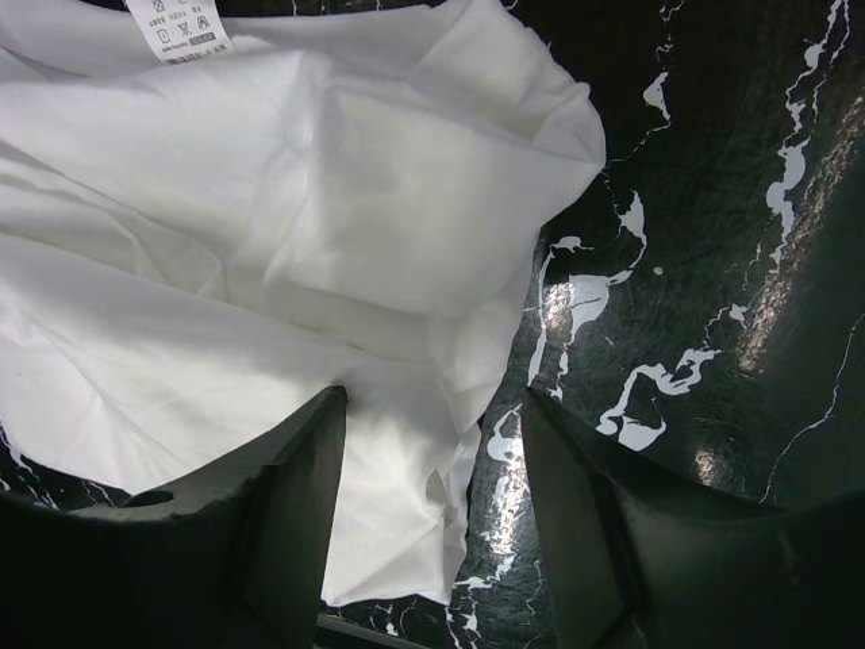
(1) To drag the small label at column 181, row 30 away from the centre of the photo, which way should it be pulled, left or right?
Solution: Left.
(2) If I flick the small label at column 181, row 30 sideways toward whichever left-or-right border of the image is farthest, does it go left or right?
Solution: Right.
